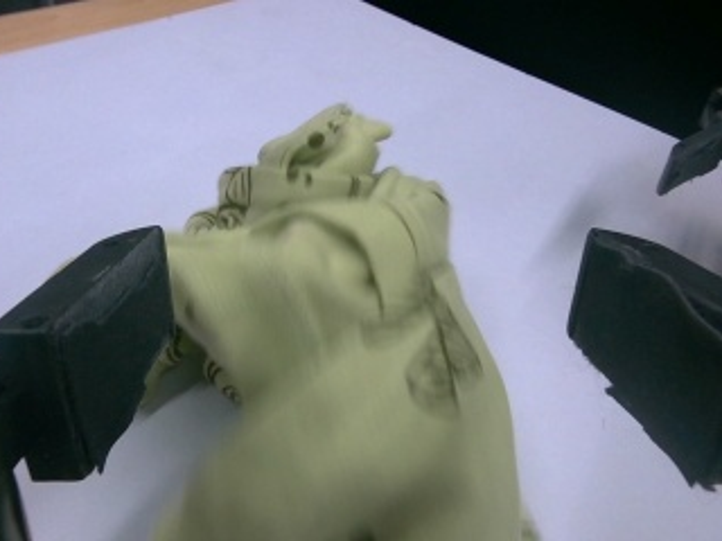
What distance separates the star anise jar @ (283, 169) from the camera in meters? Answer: not in frame
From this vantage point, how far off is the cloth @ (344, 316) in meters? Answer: 0.118
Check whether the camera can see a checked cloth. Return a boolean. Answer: false
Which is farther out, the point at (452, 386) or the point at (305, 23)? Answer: point at (305, 23)
